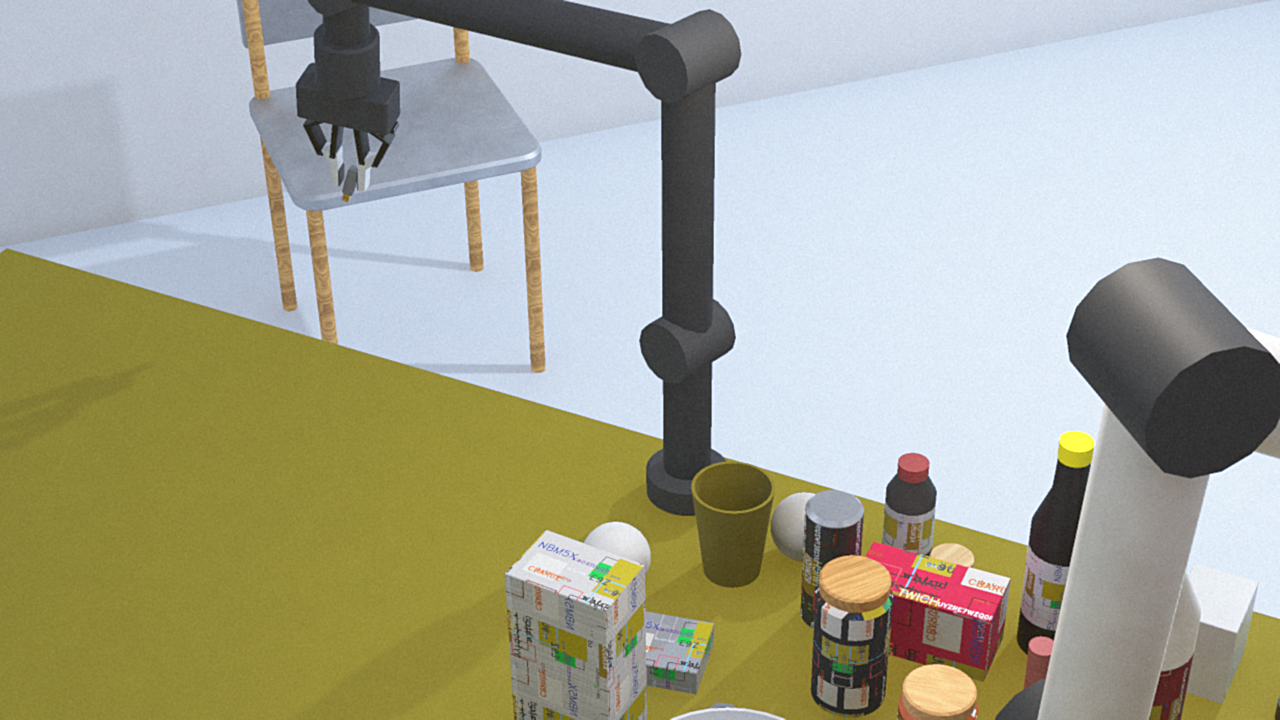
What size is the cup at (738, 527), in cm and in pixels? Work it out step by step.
Real size ~ 11.8 cm
Opposite edges: (729, 462), (747, 584)
Apparent size = sqrt((747 - 729)**2 + (584 - 462)**2) = 123 px
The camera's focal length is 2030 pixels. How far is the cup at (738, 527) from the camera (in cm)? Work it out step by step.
Distance = focal length * real size / apparent size = 2030 * 11.8 / 123 = 194.7 cm
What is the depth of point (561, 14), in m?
1.855
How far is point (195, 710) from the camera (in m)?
1.813
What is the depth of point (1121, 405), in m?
1.265
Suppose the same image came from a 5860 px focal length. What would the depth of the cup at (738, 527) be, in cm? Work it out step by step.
Distance = focal length * real size / apparent size = 5860 * 11.8 / 123 = 562.2 cm
